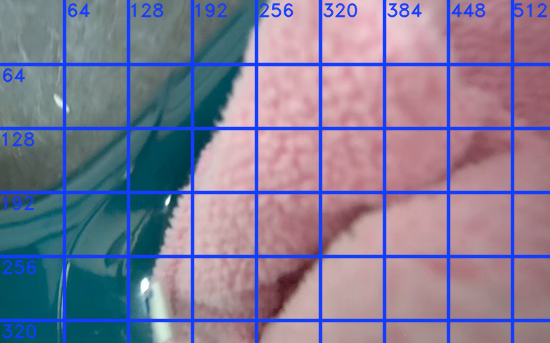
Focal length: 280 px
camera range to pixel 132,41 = 9.9 centimetres
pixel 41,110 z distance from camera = 11.2 centimetres
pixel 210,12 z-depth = 9.2 centimetres
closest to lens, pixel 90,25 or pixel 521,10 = pixel 521,10
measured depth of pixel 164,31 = 9.6 centimetres
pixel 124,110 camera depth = 10.5 centimetres
